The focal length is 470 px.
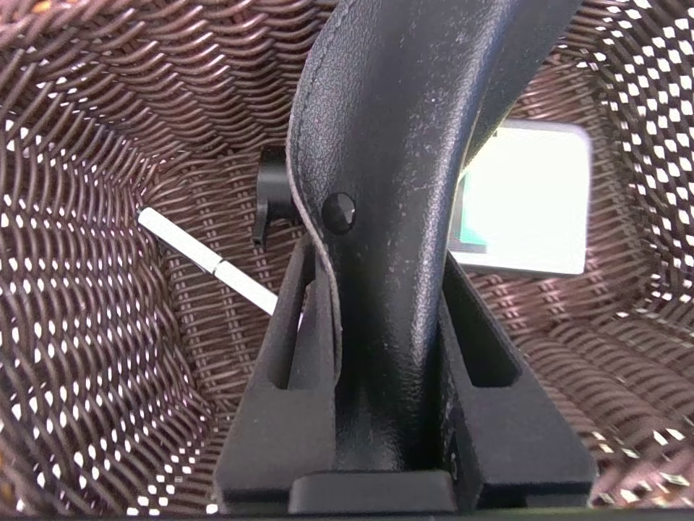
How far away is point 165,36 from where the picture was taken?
16.4 centimetres

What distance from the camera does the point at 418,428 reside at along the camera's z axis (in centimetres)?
8.9

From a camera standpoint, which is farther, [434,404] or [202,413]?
[202,413]

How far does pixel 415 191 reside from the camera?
3.35 inches

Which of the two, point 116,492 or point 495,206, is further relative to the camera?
point 495,206

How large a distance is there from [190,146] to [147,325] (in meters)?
0.09

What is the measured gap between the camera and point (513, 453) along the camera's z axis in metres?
0.07

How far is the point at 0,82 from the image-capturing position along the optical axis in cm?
15.4

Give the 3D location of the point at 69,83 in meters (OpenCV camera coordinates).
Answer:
(-0.103, -0.066, 0.169)

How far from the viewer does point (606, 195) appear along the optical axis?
23.2cm

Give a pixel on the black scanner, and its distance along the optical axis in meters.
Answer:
(392, 145), 0.086 meters

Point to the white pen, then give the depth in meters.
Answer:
(204,258), 0.225 meters

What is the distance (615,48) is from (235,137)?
183 millimetres

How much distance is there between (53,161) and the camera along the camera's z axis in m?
0.18

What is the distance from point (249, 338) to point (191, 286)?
0.04 meters

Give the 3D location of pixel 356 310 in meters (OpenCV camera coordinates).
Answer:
(0.002, 0.010, 0.092)

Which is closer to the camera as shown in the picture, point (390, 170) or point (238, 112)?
point (390, 170)

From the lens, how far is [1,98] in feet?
0.52

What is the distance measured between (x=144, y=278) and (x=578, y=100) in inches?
9.04
